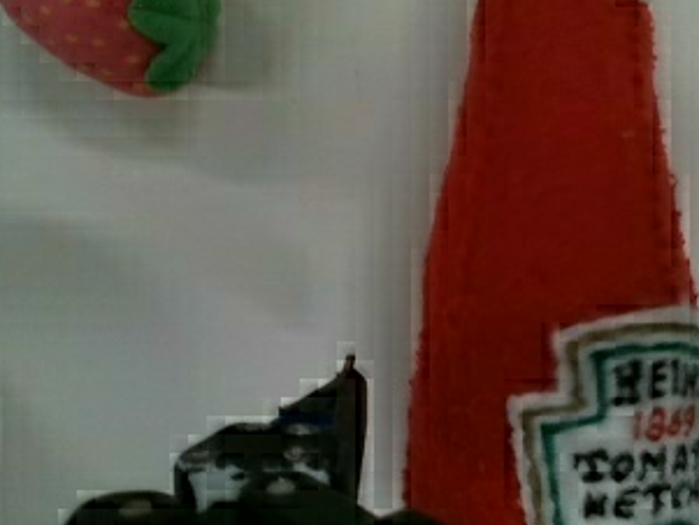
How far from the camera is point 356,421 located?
13.4 cm

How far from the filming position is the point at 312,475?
0.353ft

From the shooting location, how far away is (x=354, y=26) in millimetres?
195

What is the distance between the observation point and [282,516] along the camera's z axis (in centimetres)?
9.6

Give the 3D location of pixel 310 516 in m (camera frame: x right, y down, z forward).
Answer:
(-0.005, 0.034, 0.096)

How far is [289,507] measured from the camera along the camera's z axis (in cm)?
9.7

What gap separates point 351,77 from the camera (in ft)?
0.65

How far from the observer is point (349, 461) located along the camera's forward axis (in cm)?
12.2

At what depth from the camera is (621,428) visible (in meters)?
0.14

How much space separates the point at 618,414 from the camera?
140mm
